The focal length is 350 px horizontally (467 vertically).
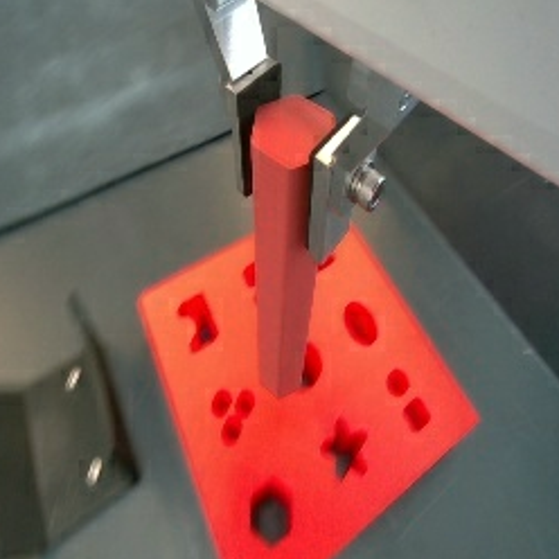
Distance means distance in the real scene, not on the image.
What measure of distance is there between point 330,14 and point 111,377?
345 millimetres

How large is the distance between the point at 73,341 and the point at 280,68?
33.9cm

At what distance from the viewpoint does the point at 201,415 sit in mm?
293

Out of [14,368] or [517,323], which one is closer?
[14,368]

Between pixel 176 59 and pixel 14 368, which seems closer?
pixel 14 368

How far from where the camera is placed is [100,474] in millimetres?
306

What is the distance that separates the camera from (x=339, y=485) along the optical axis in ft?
0.906

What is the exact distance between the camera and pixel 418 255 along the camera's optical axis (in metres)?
0.447

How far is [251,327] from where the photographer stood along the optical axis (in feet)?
1.088

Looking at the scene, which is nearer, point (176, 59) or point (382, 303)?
point (382, 303)

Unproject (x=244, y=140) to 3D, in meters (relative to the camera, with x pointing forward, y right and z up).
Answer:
(0.134, -0.013, 0.040)

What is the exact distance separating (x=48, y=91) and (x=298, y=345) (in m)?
0.416

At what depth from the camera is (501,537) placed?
31.5cm

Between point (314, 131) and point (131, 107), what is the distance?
0.418 m

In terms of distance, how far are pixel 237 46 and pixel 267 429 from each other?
0.757ft

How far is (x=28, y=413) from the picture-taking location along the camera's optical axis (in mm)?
323

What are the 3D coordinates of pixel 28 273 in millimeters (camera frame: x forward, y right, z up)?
(397, -291, 5)

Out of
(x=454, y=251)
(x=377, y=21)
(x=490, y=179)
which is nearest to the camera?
(x=377, y=21)

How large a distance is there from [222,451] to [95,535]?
0.125 meters

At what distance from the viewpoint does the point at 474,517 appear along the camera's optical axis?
320 millimetres

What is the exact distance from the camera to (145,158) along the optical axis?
1.568ft

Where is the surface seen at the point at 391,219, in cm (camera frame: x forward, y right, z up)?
(47.1, 14.8, 6.0)

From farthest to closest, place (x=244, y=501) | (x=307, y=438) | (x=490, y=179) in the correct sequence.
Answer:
(x=490, y=179) > (x=307, y=438) > (x=244, y=501)
